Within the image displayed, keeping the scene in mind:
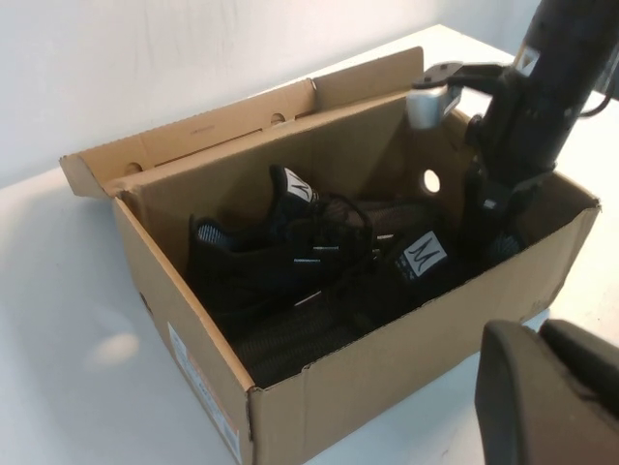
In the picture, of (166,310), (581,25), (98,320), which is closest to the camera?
(581,25)

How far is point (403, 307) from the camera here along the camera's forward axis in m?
0.467

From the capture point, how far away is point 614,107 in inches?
30.83

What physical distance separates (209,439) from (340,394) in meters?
0.117

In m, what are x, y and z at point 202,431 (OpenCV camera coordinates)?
(-0.077, 0.139, 0.441)

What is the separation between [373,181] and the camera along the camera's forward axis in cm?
61.0

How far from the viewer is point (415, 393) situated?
470mm

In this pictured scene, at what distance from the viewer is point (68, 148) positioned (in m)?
0.675

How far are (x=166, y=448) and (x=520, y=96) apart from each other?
349 mm

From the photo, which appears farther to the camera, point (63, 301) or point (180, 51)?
point (180, 51)

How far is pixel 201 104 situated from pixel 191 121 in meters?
0.118

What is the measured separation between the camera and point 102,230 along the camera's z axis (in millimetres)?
600

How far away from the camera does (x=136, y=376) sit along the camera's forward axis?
47.6 cm

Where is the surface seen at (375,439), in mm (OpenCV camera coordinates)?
(52, 144, 440)

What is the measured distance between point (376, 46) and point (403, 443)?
0.656 metres

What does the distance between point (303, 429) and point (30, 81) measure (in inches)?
17.90

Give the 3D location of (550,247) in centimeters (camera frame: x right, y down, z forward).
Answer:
(18.7, 0.1, 45.1)

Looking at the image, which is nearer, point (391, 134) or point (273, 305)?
point (273, 305)

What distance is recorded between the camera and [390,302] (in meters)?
0.468

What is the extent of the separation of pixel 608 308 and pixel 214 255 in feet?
1.173

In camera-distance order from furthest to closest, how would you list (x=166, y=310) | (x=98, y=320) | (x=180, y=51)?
(x=180, y=51) > (x=98, y=320) > (x=166, y=310)

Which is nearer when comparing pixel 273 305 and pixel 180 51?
pixel 273 305

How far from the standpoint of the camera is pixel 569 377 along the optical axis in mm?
88
